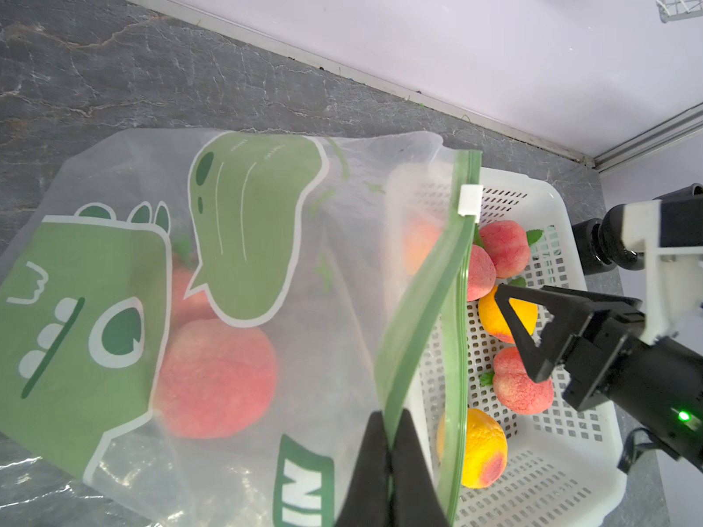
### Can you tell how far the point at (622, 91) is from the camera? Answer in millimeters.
About 450 millimeters from the camera.

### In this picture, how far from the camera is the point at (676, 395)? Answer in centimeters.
I'd say 14.5 centimeters.

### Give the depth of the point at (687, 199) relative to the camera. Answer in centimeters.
Around 15.8 centimeters.

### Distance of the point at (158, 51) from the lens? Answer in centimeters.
Roughly 33.1 centimeters from the viewpoint.

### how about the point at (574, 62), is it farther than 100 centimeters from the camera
No.

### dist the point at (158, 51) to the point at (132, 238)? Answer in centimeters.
Somewhere around 20.6 centimeters.

